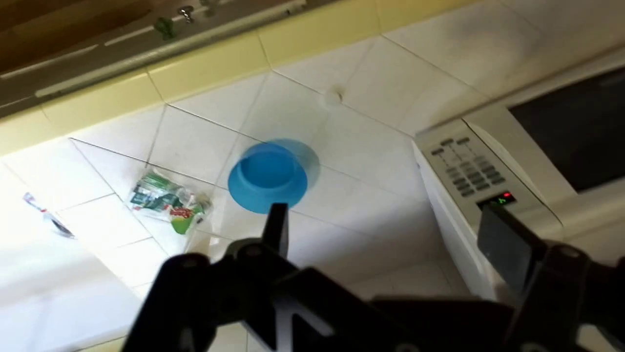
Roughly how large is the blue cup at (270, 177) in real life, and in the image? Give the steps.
Actual span ≈ 11.9 cm
Opposite edges: (247, 209), (290, 152)
Apparent span = √((290 - 247)² + (209 - 152)²) = 71 px
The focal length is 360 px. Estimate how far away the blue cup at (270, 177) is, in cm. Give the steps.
Distance from the camera = focal length · actual span / apparent span = 360 · 11.9 / 71 = 60.3 cm
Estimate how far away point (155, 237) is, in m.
0.65
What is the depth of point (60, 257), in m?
0.86
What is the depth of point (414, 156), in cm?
60.5
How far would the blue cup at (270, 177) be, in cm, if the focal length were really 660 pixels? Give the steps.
Distance from the camera = focal length · actual span / apparent span = 660 · 11.9 / 71 = 110.6 cm
